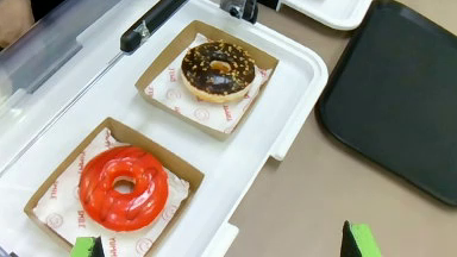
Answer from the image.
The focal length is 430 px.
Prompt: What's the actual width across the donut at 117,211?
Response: 0.089 metres

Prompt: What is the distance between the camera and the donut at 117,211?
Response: 0.405 metres

